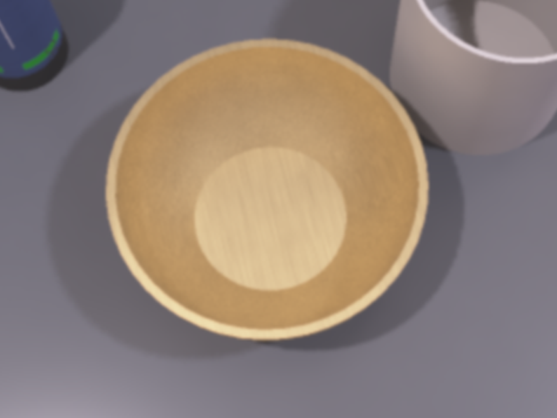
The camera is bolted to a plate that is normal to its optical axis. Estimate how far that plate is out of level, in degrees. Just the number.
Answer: 20
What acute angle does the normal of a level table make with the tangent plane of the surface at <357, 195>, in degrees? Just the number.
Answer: 48
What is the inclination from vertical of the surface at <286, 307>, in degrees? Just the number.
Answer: 44
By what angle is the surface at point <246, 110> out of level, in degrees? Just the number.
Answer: 49
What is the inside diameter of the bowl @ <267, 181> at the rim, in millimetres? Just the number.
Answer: 129
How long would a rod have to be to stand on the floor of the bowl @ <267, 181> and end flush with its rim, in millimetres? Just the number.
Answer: 45
